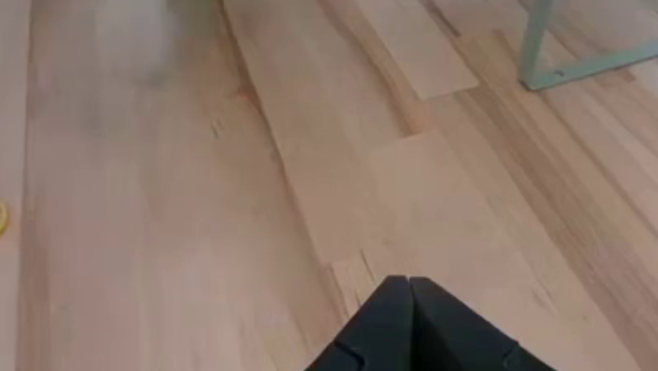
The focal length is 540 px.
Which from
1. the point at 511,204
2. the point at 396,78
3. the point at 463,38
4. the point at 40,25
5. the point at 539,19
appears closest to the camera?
the point at 511,204

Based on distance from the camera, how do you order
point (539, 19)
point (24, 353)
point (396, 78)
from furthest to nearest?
point (396, 78)
point (539, 19)
point (24, 353)

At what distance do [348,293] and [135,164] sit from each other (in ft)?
0.48

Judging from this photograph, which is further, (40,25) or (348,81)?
(40,25)

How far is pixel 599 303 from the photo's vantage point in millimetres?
234

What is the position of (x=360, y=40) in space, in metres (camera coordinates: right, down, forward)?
(0.023, -0.100, 0.374)

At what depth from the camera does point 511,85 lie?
13.21 inches

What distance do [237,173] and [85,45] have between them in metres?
0.17

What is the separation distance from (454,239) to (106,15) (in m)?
0.31

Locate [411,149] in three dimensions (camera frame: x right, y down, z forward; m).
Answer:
(0.048, -0.020, 0.304)

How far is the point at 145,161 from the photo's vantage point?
0.31 m

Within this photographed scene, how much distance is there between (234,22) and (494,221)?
0.791ft

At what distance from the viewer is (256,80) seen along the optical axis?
0.35 metres

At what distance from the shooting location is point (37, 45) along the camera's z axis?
15.49 inches

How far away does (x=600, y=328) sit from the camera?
0.23 metres

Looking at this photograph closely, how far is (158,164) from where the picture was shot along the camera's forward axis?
0.31 m

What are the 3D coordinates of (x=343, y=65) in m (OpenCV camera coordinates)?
(0.011, -0.079, 0.358)

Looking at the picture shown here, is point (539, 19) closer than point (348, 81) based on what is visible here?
Yes

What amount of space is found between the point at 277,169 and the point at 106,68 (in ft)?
0.51

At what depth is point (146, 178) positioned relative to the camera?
0.30 m

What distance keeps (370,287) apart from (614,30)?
0.27m

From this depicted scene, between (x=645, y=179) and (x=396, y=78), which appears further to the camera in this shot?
(x=396, y=78)

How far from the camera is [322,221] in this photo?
276 millimetres
